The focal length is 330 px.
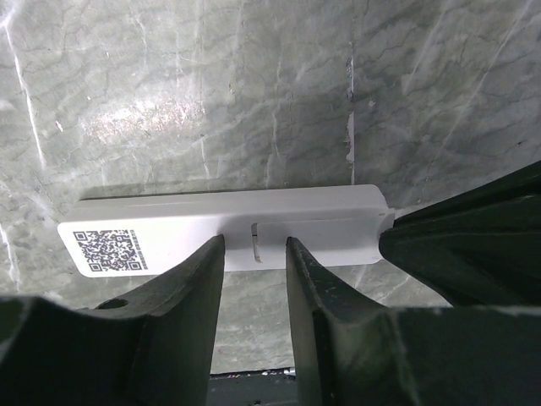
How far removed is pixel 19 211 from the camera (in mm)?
166

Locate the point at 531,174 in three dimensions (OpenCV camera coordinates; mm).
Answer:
(83, -10, 104)

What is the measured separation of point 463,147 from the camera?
150 millimetres

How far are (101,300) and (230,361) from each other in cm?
10.3

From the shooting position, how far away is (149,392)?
0.062m

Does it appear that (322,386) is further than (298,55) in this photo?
No

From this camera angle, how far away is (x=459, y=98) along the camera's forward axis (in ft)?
0.452

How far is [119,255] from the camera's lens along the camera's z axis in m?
0.155

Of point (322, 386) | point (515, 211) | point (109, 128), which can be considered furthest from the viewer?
point (109, 128)

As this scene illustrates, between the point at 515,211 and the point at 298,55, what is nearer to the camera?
the point at 515,211

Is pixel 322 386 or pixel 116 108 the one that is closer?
pixel 322 386

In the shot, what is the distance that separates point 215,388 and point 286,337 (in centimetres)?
8.6

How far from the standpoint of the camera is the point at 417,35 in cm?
12.4

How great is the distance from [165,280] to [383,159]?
110 millimetres

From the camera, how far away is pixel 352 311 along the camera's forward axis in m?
0.071

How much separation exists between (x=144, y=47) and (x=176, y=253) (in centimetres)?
8.8

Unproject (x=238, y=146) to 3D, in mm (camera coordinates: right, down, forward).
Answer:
(-14, -26, 148)

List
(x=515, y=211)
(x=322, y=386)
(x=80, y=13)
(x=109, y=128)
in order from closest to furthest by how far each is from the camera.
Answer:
(x=322, y=386) < (x=515, y=211) < (x=80, y=13) < (x=109, y=128)

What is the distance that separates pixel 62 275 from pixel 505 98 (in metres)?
0.243

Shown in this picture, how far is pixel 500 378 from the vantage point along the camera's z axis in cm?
3.0

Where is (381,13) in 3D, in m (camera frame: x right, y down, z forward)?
(0.041, -0.070, 0.120)

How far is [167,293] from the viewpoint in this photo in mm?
83

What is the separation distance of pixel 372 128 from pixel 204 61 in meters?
0.076
